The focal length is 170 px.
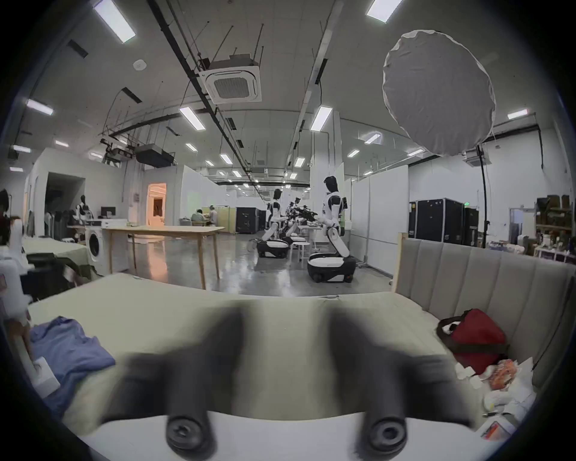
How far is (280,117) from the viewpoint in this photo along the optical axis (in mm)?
6034

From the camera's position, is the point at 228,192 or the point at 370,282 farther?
the point at 228,192

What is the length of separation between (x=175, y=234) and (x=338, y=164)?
5.65 meters

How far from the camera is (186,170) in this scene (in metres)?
6.12

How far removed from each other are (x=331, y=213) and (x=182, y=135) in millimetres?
8621

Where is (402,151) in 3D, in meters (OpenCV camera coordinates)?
(5.847, -4.057, 6.802)

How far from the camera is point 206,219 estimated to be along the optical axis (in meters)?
6.41

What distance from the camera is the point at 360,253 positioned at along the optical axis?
10.843 feet

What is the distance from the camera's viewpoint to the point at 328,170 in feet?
18.67

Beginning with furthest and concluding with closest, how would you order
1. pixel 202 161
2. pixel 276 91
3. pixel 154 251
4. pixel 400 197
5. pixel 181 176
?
pixel 202 161
pixel 181 176
pixel 276 91
pixel 154 251
pixel 400 197

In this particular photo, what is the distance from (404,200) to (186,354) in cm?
282.4

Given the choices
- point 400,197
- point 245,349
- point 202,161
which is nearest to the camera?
point 245,349

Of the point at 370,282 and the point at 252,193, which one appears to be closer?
the point at 370,282

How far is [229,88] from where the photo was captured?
2243 millimetres

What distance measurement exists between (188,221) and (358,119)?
8148mm

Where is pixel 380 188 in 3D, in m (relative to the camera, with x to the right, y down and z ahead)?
(1.651, -0.751, 2.682)

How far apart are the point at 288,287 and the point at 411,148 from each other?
29.765 ft

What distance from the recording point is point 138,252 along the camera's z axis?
3199 millimetres

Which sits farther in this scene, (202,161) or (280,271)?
(202,161)

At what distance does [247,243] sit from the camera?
5.60m

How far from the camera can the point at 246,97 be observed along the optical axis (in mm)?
2596

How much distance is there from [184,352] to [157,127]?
29.809ft

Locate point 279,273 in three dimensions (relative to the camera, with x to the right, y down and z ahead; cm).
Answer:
(-13.6, 70.5, 272.6)
